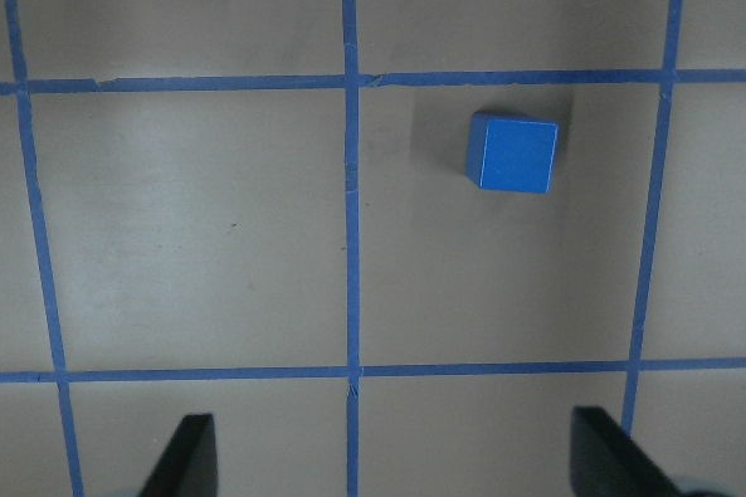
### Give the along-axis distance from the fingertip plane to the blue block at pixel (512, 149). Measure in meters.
0.251 meters

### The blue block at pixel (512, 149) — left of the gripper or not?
no

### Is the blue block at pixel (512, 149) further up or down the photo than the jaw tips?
up

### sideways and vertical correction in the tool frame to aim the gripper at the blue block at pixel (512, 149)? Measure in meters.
0.101 meters right and 0.074 meters up

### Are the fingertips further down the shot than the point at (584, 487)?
no

